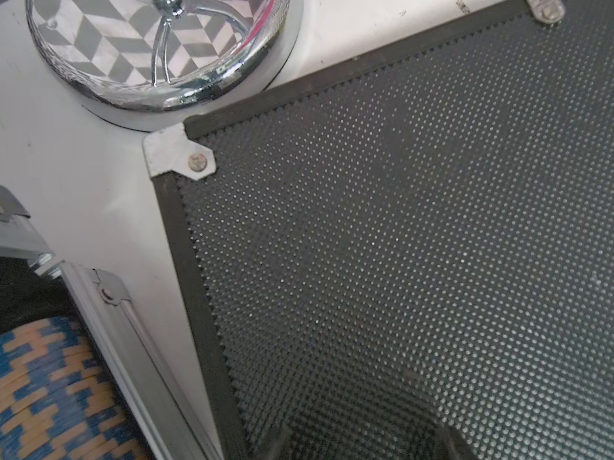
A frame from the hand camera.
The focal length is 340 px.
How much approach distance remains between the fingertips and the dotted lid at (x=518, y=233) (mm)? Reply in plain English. Something like 34 mm.
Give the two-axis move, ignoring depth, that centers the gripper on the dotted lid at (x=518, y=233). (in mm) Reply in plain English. Approximately 59 mm to the right and 38 mm up.
